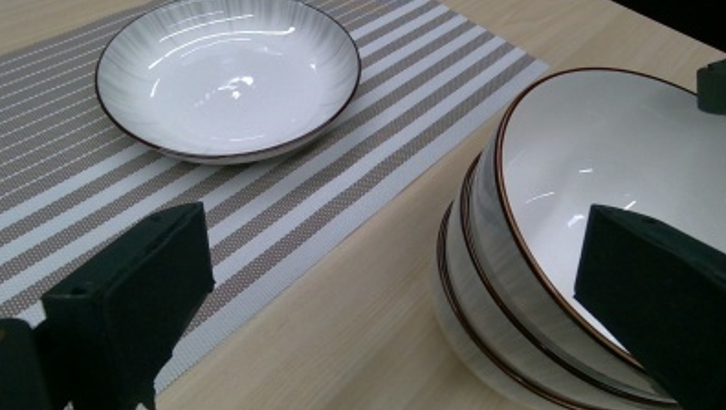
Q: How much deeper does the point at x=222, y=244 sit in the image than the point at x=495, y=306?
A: About 10.2 cm.
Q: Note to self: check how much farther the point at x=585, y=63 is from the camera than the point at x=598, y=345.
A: 27.0 cm more distance.
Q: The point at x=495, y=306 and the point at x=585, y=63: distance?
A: They're about 33.8 cm apart.
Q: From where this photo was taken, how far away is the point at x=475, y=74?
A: It's 34.8 cm away.
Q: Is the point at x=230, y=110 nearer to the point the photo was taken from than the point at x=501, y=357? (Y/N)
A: N.
